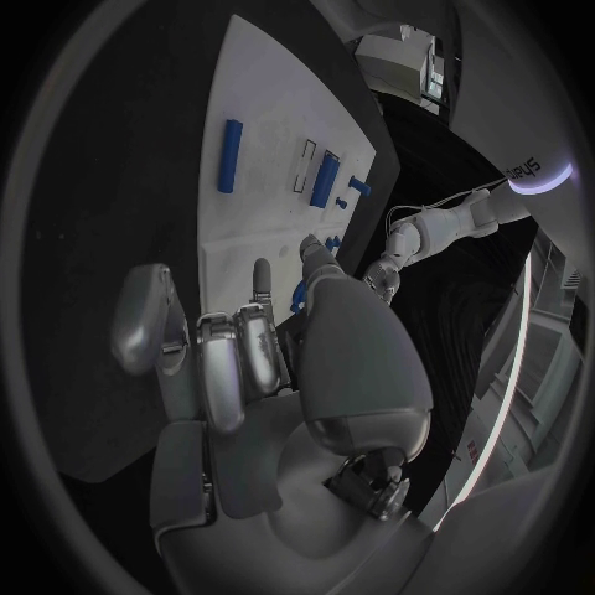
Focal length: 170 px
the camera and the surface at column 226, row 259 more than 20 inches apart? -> No
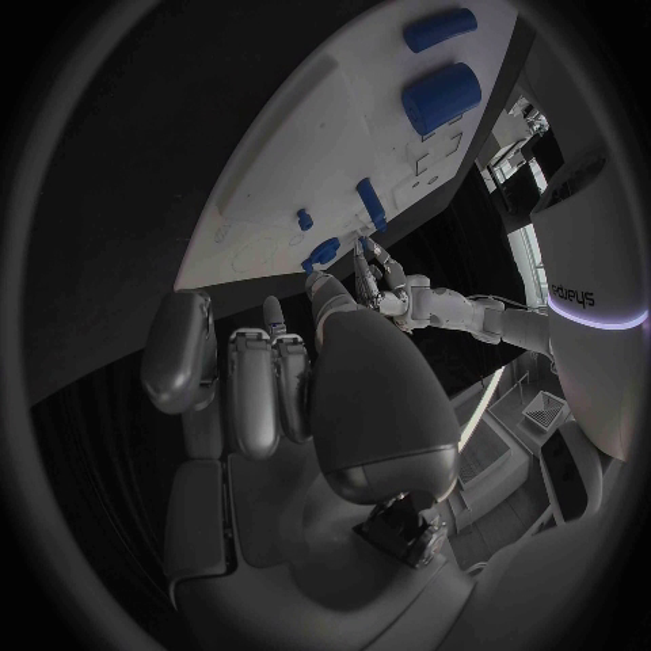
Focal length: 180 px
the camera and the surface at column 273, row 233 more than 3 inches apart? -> Yes
